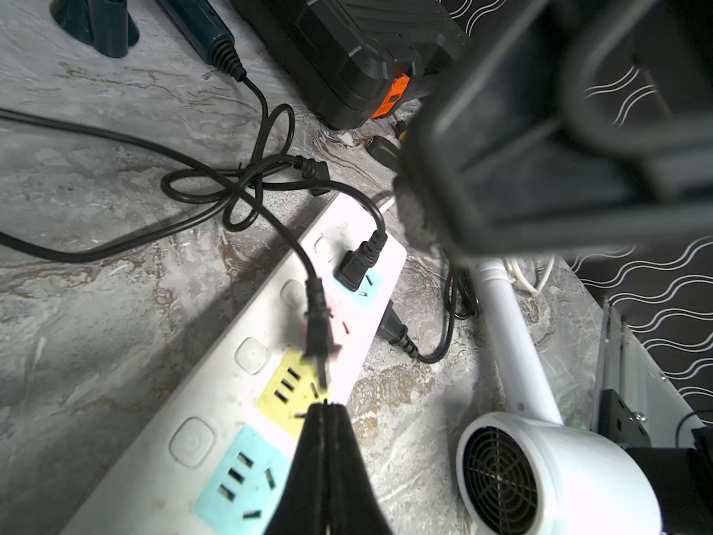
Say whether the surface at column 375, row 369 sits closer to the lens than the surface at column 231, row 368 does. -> no
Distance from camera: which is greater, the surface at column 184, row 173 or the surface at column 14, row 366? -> surface at column 184, row 173
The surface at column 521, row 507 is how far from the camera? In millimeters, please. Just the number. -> 193
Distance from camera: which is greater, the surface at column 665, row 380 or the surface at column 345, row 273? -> surface at column 665, row 380
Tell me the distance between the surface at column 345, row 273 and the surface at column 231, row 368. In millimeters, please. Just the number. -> 88
